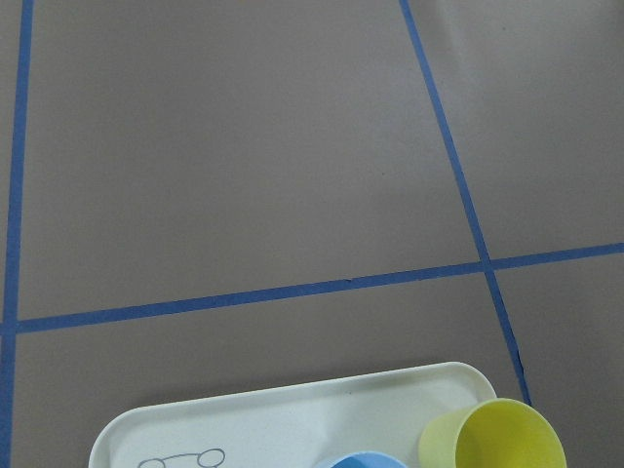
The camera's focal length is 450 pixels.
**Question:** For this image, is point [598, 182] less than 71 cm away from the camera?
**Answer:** yep

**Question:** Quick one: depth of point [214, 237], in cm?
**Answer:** approx. 38.7 cm

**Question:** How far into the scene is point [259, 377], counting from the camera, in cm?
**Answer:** approx. 35.3 cm

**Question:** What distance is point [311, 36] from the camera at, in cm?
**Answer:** approx. 48.3 cm

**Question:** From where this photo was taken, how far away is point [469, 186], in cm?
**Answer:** approx. 44.9 cm

